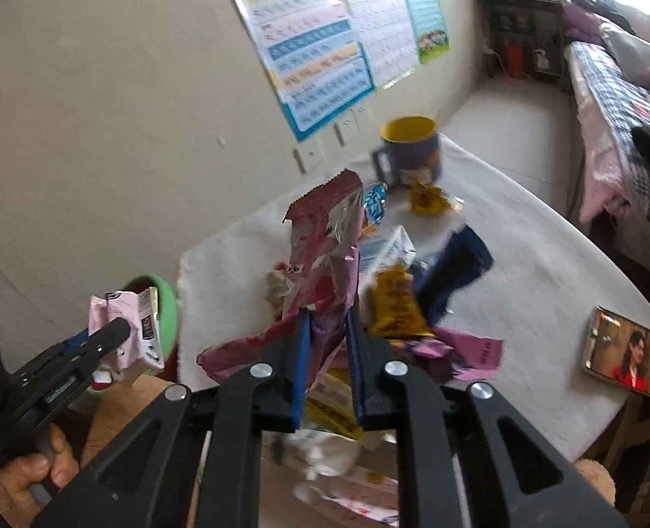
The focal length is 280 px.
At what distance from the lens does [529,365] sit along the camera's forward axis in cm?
19.8

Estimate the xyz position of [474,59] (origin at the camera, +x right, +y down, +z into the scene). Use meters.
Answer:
(1.014, -1.365, 1.311)

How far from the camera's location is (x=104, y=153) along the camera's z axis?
1.286 feet

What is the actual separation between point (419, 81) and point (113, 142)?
1.185m

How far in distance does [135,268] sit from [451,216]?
635mm

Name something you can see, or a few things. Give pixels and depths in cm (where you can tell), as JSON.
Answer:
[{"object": "phone", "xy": [629, 361]}, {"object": "bin", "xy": [168, 297], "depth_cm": 37.5}, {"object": "table", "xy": [536, 256], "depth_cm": 25.7}, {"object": "crumpled pink foil wrapper", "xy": [326, 251]}, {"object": "bed", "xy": [627, 110]}]

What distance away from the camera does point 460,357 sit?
190mm

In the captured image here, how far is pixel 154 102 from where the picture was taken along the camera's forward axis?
423 millimetres

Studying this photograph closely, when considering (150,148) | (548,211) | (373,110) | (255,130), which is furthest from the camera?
(373,110)

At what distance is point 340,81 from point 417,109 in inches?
20.45

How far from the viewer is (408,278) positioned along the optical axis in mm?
215

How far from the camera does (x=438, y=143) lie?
0.342 m

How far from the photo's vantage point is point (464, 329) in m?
0.247

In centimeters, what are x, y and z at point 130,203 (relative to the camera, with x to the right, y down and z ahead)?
(-41.0, -12.1, 47.8)

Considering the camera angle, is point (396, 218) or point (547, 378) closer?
point (547, 378)

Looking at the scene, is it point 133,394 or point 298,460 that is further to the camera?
point 133,394

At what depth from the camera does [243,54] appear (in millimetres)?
499

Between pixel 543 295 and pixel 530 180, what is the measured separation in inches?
37.42
